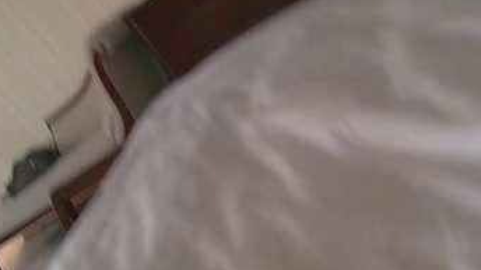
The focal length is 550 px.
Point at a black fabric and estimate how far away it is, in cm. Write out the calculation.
Location: (35, 161)
Endpoints: (6, 186), (53, 148)
Size in pixels = √((53 - 6)² + (186 - 148)²) = 60 px
Physical size ≈ 42.8 cm
Depth = focal length · physical size / size in pixels = 550 · 42.8 / 60 = 392.3 cm
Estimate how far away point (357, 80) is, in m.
0.752
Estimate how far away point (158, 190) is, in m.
0.915
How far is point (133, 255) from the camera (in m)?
0.793
